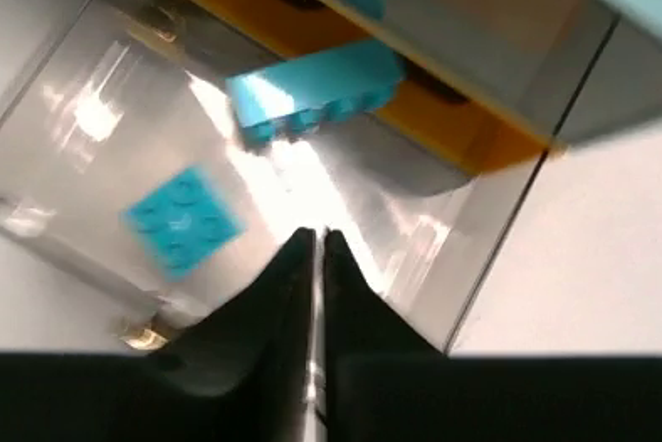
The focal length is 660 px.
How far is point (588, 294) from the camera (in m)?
0.385
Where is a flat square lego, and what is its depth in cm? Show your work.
Location: (189, 215)
Endpoints: (144, 251), (217, 197)
Size in pixels = sqrt((217 - 144)**2 + (251 - 197)**2) = 91 px
Real size ~ 3.2 cm
Depth = focal length * real size / size in pixels = 660 * 3.2 / 91 = 23.2 cm
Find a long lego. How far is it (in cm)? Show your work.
Location: (313, 88)
Endpoints: (307, 54), (328, 122)
Size in pixels = sqrt((328 - 307)**2 + (122 - 54)**2) = 71 px
Real size ~ 2.8 cm
Depth = focal length * real size / size in pixels = 660 * 2.8 / 71 = 26.0 cm
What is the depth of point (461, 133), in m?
0.282
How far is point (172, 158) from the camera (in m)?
0.341
